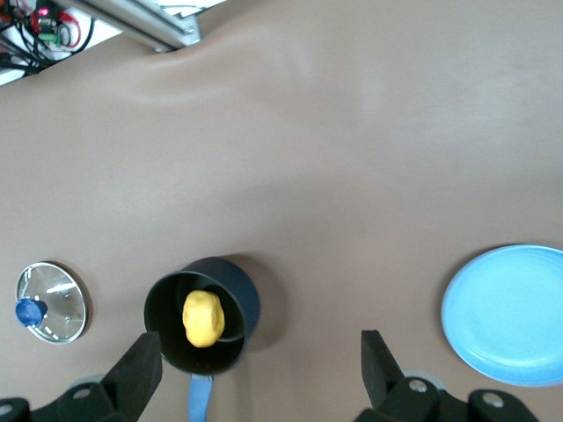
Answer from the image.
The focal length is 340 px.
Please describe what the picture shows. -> The picture shows a beige surface holding a dark pot with a blue handle and a yellow object inside it, a clear lid with a blue knob, and a light blue plate, with black gripper fingers at the bottom edge and cables in the upper left corner.
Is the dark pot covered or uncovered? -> Uncovered
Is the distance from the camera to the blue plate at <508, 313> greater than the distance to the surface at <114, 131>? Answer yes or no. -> No.
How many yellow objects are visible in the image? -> One
